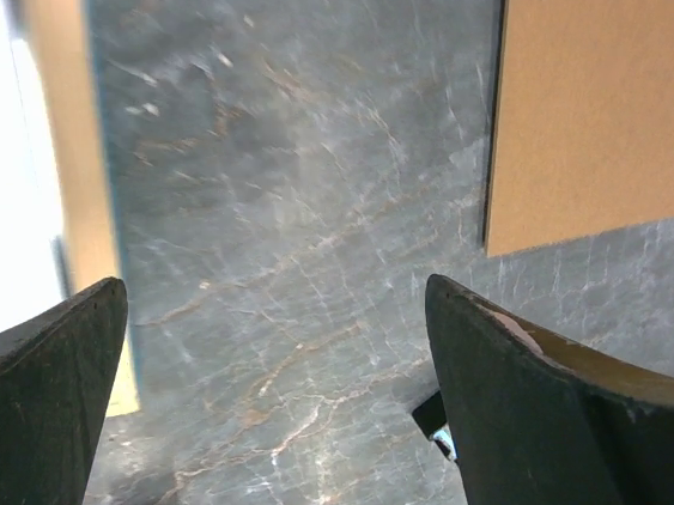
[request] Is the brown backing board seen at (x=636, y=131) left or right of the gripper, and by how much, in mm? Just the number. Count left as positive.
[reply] -168
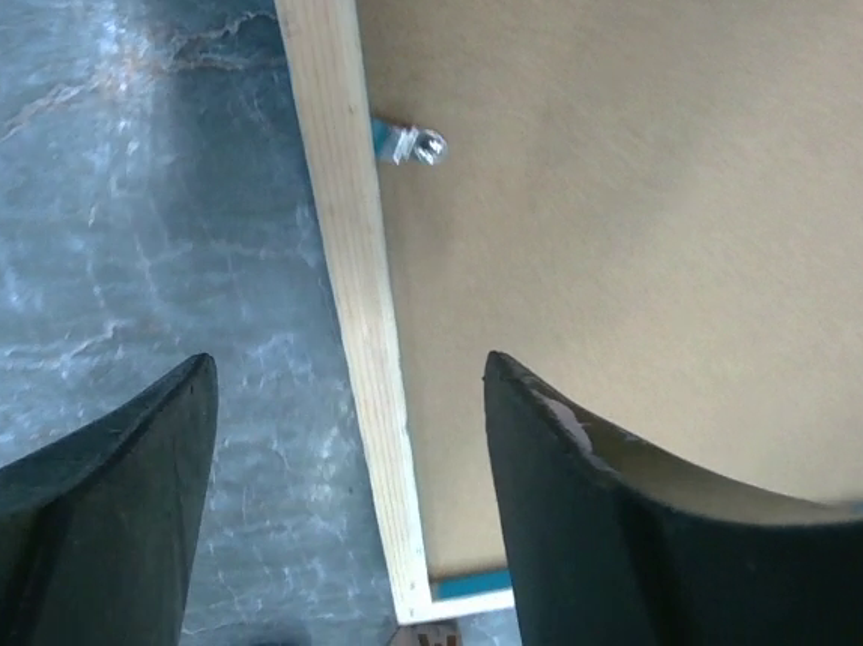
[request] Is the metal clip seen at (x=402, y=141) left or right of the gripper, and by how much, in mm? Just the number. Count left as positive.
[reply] -12
